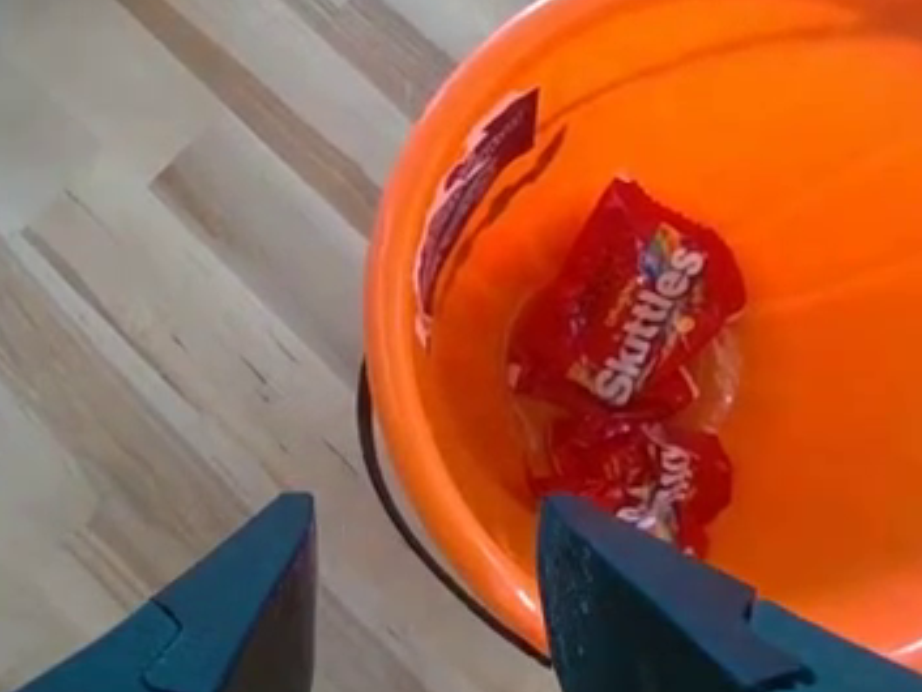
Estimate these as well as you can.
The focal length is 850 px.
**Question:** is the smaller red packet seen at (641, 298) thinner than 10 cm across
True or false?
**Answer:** true

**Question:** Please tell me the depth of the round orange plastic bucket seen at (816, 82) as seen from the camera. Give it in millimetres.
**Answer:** Roughly 208 mm.

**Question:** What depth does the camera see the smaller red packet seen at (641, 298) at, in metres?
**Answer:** The smaller red packet seen at (641, 298) sits about 0.286 m away.

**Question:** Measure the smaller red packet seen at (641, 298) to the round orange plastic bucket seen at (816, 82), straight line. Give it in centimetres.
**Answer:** Approximately 9.2 cm.

